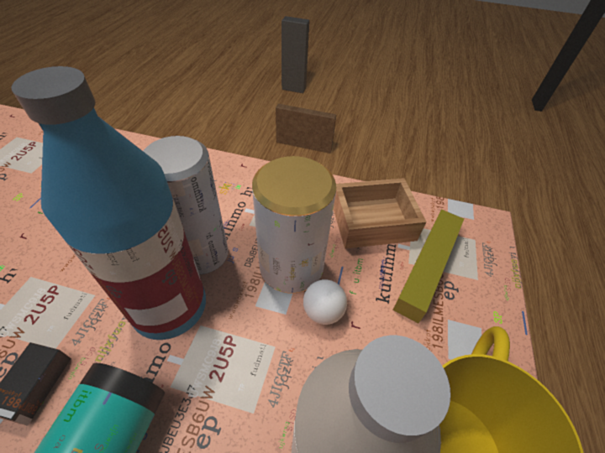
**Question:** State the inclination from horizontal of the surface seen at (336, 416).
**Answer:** 64°.

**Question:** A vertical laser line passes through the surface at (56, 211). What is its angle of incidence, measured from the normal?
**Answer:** 64°.

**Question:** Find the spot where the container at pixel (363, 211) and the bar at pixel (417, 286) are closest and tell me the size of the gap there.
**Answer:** 0.8 centimeters.

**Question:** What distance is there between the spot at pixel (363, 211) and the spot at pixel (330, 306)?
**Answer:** 14.9 centimeters.

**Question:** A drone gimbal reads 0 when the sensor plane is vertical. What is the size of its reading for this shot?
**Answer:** 50°.

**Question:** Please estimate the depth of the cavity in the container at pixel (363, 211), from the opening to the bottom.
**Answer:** 2.6 centimeters.

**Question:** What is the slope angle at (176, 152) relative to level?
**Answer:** 0°.

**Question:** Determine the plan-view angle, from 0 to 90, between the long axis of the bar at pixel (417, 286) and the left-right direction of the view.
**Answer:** 59°.

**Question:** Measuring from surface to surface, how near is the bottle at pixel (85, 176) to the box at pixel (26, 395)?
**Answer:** 5.1 centimeters.

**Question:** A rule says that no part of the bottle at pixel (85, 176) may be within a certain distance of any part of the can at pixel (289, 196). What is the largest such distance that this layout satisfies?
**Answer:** 5.6 centimeters.

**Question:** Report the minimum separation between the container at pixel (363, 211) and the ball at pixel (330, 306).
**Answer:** 6.0 centimeters.

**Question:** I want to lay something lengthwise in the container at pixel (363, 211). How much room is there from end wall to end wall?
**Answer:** 7.1 centimeters.

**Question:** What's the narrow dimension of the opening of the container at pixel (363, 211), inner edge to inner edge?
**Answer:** 5.5 centimeters.

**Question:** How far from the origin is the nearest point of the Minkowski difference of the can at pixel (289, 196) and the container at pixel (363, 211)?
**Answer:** 3.0 centimeters.

